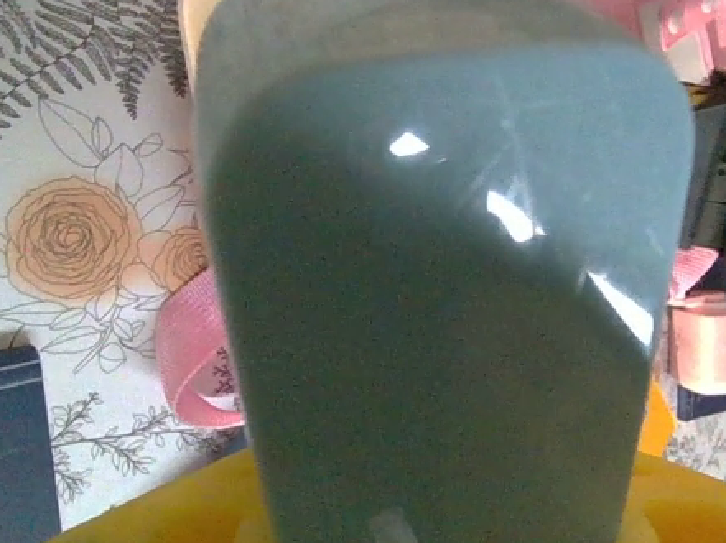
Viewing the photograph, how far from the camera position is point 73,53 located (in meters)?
0.21

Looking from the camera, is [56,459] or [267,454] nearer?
[267,454]

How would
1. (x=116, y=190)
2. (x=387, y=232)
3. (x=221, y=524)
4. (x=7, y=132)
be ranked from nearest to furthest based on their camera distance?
(x=387, y=232)
(x=221, y=524)
(x=7, y=132)
(x=116, y=190)

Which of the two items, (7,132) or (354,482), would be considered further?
(7,132)

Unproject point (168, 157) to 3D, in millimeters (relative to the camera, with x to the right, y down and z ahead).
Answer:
(-68, -41, 233)

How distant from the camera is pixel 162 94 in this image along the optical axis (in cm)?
22.9

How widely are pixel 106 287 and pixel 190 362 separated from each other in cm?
3.8

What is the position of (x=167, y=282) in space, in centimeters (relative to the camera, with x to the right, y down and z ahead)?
(-6.9, 0.3, 23.7)

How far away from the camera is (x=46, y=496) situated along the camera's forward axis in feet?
0.69

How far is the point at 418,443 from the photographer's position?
0.173 feet

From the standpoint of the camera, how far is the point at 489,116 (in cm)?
4.2

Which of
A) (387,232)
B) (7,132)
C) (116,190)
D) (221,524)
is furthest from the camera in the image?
(116,190)

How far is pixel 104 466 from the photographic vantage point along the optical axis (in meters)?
0.23

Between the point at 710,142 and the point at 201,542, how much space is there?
0.740 ft

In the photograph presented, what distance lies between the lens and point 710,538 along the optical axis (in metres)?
0.06

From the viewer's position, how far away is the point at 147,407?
0.24 m

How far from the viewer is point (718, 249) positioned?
24.5cm

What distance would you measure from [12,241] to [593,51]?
203 millimetres

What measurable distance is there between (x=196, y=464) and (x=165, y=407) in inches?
1.04

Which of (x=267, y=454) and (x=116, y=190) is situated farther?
(x=116, y=190)

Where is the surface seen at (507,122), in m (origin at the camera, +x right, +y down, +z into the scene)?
(0.010, -0.010, 0.043)

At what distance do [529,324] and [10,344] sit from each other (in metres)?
0.20

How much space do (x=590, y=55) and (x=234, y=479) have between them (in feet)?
0.21
